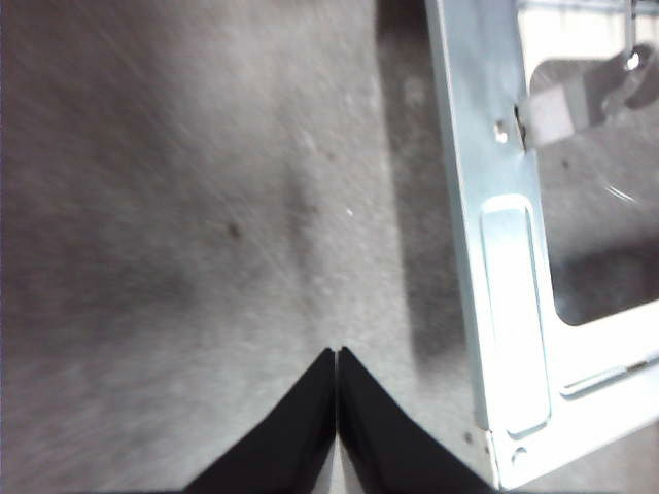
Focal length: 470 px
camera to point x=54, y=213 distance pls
13.1 cm.

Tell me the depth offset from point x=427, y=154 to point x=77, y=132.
-4.8 cm.

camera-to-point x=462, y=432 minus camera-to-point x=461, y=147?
5.3 cm.

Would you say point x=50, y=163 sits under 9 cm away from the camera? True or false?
False.

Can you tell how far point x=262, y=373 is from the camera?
15.4 cm.

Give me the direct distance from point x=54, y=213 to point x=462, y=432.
16.4 cm.

